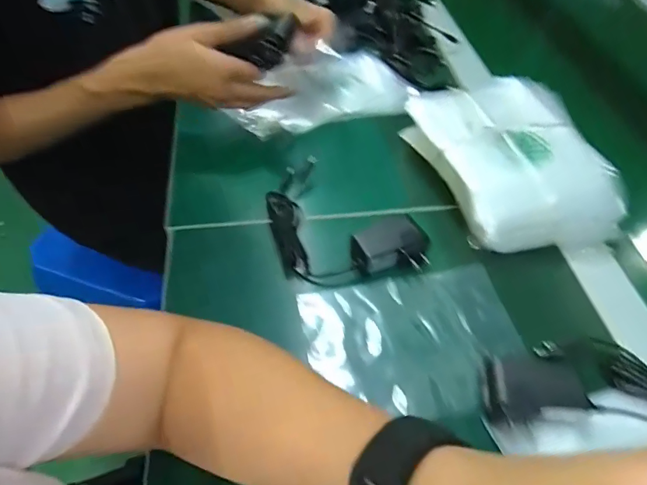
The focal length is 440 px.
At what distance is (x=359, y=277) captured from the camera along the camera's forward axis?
424 mm

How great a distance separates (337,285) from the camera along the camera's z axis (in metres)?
0.426

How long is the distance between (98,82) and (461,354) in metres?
0.447

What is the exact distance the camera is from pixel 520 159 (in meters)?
0.452

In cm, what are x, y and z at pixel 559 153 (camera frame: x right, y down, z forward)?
(24.5, -9.2, 45.3)

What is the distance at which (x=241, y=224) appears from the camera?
0.460m

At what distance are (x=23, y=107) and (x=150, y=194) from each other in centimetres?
20.0

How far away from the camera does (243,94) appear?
1.635 ft

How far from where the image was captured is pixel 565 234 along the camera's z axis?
447 millimetres

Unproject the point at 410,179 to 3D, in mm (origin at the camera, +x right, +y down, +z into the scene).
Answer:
(119, -87, 601)

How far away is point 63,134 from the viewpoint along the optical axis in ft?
1.625

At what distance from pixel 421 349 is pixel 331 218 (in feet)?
0.532

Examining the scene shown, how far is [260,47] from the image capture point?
46.3 cm

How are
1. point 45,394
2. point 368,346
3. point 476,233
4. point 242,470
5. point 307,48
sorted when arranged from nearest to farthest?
1. point 45,394
2. point 242,470
3. point 368,346
4. point 476,233
5. point 307,48

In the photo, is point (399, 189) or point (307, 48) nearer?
point (307, 48)

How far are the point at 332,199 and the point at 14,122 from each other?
0.353m

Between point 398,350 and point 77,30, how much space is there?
1.555 feet

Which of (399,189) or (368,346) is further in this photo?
(399,189)

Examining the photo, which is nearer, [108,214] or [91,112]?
[91,112]

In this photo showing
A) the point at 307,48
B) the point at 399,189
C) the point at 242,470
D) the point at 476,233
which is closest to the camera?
the point at 242,470

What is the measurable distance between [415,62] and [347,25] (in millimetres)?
128

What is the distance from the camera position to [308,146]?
547 mm

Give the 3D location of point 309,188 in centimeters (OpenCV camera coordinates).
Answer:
(-1.6, -6.3, 51.1)
